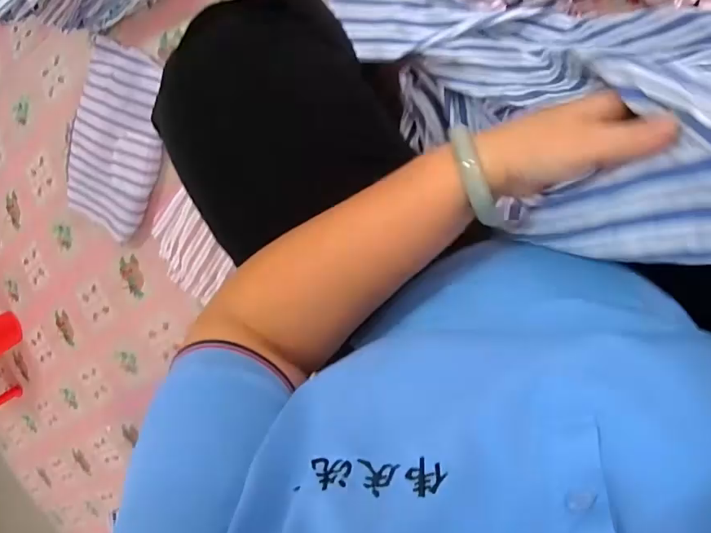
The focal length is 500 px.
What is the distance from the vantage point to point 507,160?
0.926 ft

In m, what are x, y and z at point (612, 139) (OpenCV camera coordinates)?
(0.139, -0.072, 0.243)

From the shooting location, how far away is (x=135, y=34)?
2.594 ft

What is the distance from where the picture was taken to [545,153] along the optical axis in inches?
10.49

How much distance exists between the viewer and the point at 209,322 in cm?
30.1

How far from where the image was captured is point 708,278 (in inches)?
13.85

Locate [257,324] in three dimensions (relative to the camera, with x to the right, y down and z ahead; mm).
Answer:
(-63, 35, 309)

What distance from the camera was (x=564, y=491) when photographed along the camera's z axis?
6.54 inches

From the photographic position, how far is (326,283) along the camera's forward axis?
30.6 cm

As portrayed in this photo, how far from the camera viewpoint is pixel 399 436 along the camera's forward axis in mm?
200

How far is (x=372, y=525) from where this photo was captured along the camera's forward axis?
164mm
